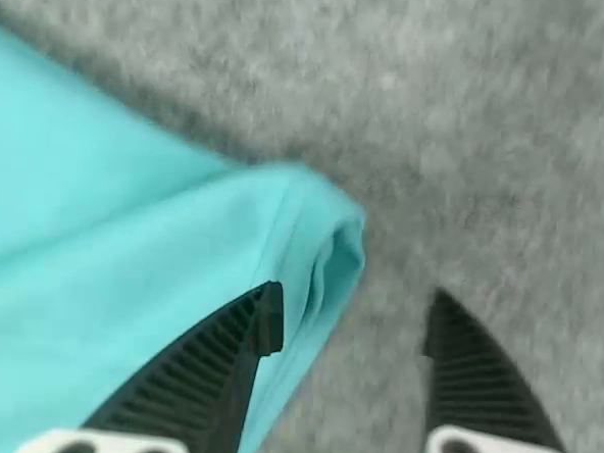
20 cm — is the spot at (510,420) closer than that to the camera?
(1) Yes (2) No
1

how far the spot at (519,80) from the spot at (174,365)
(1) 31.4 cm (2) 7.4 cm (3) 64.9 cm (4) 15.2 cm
4

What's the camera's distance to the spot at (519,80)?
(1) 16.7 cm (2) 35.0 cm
1

